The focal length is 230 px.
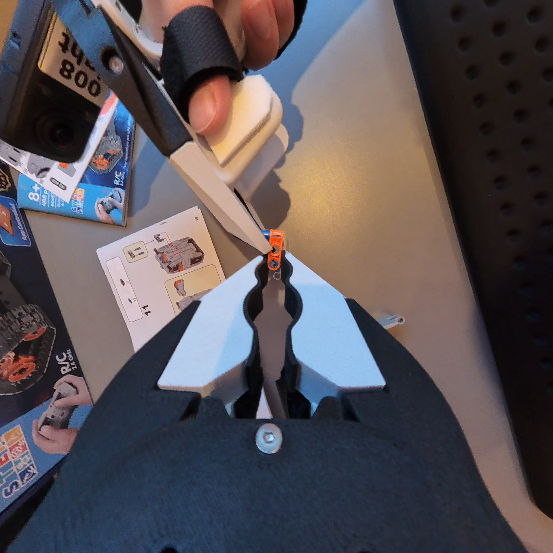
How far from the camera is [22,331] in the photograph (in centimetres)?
22.2

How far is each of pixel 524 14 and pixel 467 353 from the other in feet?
0.871

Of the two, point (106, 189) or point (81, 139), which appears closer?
point (81, 139)

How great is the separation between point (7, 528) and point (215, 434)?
0.458 m

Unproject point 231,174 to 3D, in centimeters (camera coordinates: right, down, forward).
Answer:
(-2.3, -5.1, 11.7)

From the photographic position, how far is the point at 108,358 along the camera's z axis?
0.263 m

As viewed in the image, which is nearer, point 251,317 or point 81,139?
point 251,317

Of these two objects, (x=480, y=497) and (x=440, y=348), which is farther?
(x=440, y=348)

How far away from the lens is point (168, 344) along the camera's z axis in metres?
0.077

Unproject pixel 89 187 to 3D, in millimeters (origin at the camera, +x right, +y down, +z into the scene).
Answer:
(-193, -92, 240)

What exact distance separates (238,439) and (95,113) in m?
0.217

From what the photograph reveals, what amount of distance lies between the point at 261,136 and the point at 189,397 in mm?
115

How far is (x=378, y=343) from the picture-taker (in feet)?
0.249

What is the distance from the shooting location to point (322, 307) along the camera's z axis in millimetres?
91

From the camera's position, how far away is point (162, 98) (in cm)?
10.2

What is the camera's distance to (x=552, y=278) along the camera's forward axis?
0.183m

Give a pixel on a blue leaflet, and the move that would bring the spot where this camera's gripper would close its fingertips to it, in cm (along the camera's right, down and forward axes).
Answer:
[90,191], offset (-19.2, -7.3, 8.7)

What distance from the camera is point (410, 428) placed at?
5.5cm
